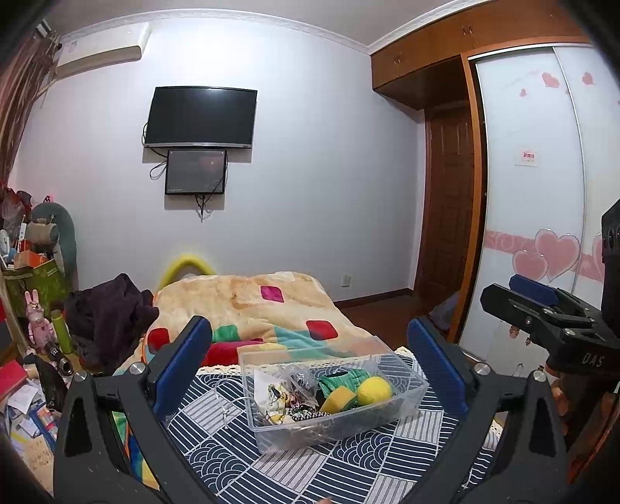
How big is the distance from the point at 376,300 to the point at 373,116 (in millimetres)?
1747

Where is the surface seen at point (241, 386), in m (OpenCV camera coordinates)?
(-0.120, 0.235, 0.353)

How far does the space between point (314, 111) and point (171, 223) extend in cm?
131.6

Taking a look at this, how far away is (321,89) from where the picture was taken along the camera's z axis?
1587 mm

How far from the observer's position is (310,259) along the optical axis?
186.3 centimetres

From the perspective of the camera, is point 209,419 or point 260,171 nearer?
point 209,419

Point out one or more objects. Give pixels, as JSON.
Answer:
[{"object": "blue-and-white patterned cloth", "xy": [240, 457]}]

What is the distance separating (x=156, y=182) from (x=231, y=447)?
5.000 feet

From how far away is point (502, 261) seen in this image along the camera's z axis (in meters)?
1.001

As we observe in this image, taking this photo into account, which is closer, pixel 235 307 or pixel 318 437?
pixel 318 437

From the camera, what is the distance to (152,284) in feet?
4.461

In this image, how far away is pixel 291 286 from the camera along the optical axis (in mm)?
967

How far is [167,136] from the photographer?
3.819 ft

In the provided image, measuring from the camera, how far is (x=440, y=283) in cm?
203.3

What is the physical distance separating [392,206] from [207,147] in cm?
165.9

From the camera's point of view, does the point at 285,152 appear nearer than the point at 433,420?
No

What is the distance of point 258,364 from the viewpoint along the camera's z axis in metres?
0.357

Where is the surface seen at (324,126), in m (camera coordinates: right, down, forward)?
(0.104, -0.957, 1.671)
